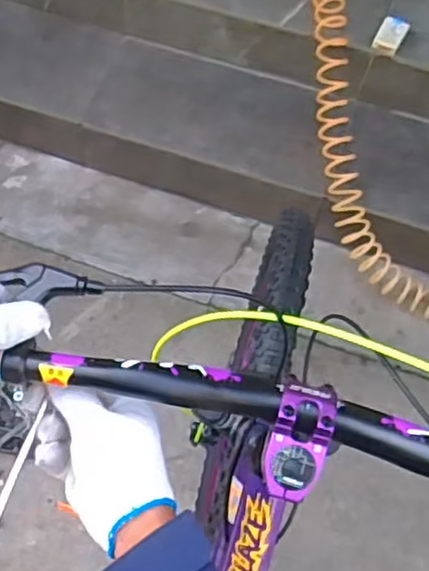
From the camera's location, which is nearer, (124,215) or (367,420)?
(367,420)

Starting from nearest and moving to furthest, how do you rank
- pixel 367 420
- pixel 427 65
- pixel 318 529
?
pixel 367 420 < pixel 318 529 < pixel 427 65

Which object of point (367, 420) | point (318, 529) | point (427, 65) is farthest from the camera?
point (427, 65)

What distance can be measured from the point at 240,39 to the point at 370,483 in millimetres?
1014

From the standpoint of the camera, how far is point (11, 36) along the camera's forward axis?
64.11 inches

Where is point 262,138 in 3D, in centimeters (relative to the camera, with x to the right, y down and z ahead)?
(10.6, -33.4, 160.2)

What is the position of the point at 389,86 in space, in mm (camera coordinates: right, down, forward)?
(381, -438, 1585)

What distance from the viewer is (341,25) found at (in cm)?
149.7

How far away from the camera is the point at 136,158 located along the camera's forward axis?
1633mm

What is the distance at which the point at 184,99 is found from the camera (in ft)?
5.303

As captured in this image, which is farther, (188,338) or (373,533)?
(188,338)

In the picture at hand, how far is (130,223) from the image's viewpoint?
1623mm

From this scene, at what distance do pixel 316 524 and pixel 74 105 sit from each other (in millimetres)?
1062

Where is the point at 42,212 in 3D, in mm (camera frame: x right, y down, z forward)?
(-415, -176, 1624)

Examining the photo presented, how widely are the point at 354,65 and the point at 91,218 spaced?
2.248 ft

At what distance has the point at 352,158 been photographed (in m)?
1.509

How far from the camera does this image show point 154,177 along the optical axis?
164.3cm

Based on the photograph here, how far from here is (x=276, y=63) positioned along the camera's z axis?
163.2 cm

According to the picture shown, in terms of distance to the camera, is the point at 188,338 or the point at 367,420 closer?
the point at 367,420

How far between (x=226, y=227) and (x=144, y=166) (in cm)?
24.3

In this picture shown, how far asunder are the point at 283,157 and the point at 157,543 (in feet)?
4.067

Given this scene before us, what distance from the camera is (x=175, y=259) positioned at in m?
1.595

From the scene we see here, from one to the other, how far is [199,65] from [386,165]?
506 millimetres
